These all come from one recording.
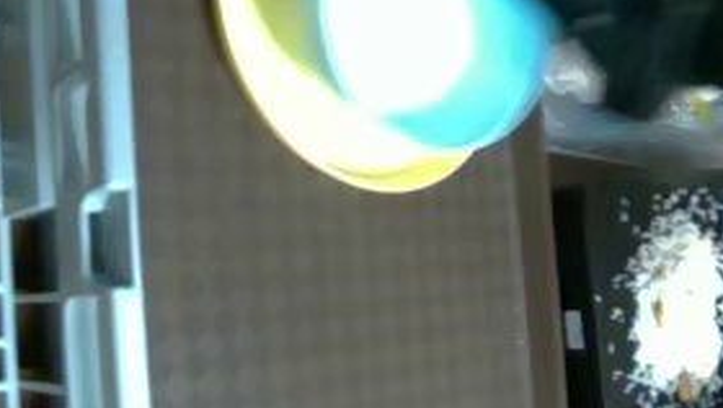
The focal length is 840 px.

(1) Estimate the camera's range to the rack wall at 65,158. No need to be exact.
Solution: Around 271 mm.
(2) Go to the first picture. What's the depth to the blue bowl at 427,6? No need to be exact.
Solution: Around 397 mm.
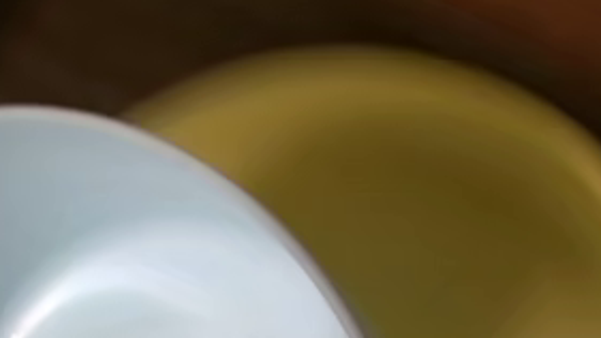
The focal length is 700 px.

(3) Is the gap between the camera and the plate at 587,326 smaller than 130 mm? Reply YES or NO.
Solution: NO.
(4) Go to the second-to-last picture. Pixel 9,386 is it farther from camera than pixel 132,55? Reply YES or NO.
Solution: NO.
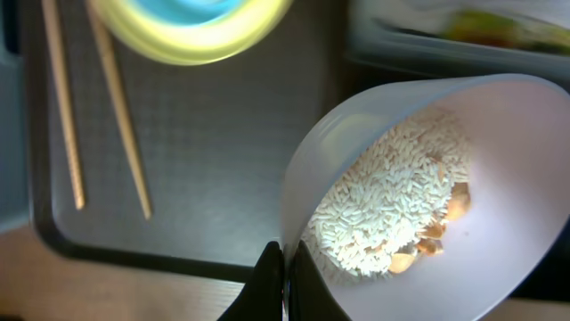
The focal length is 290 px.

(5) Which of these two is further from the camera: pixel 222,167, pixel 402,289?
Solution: Pixel 222,167.
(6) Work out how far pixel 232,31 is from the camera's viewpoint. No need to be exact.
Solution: Around 264 mm.
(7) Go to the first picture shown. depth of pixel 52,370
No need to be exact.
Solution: Around 291 mm.
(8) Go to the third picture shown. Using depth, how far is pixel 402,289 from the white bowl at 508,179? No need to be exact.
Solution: Around 69 mm.
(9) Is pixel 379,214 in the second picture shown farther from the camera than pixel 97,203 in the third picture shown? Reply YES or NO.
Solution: NO.
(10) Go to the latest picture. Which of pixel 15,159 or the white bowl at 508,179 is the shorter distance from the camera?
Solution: The white bowl at 508,179.
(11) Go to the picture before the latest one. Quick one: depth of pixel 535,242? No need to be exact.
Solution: Around 184 mm.
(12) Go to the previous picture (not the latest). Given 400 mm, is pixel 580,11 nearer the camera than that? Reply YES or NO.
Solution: YES.
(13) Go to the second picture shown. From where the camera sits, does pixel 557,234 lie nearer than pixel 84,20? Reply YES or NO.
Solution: YES.
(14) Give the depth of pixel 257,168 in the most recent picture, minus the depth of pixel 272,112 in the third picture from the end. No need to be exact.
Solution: -107 mm.
